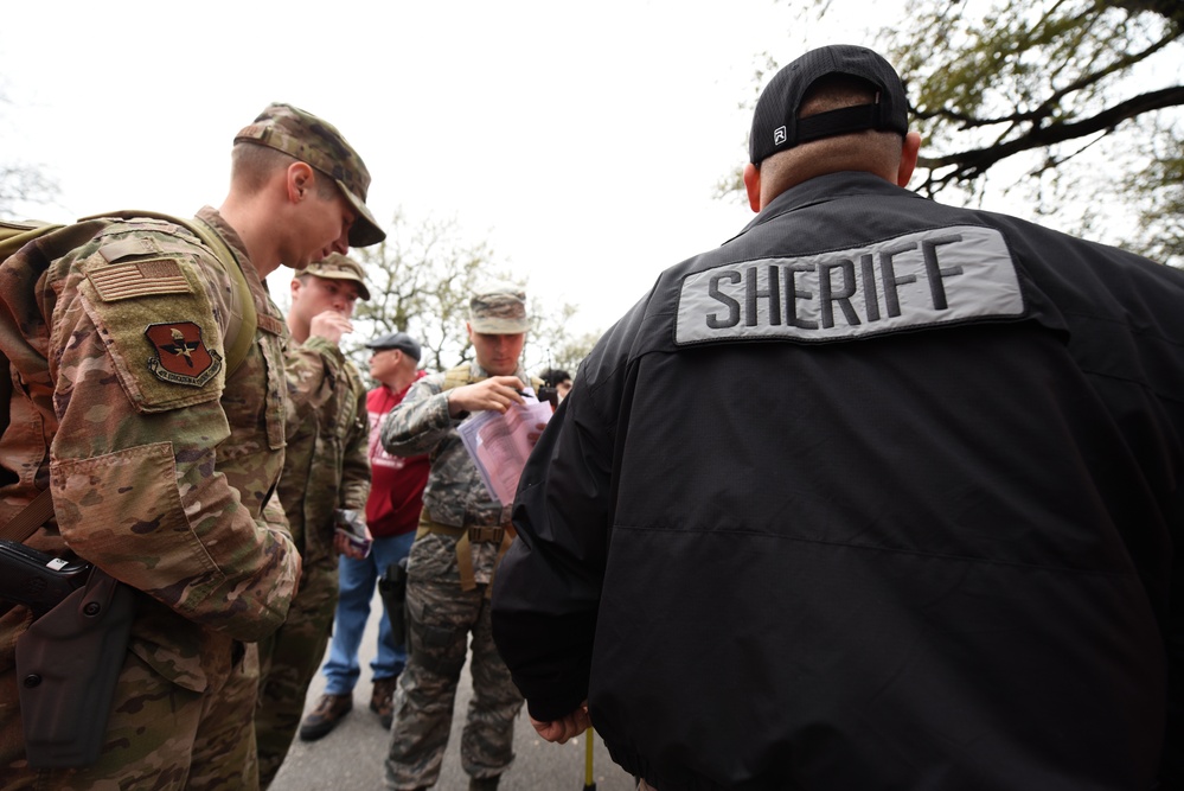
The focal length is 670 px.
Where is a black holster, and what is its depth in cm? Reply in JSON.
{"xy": [74, 673], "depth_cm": 67.4}
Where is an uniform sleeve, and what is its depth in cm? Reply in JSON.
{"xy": [159, 450], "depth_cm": 67.9}
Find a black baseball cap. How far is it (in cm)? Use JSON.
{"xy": [830, 122], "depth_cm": 70.9}
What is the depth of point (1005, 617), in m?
0.497
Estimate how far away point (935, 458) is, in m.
0.531
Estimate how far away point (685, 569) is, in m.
0.594
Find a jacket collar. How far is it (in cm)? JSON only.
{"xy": [826, 192], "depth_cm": 68.4}
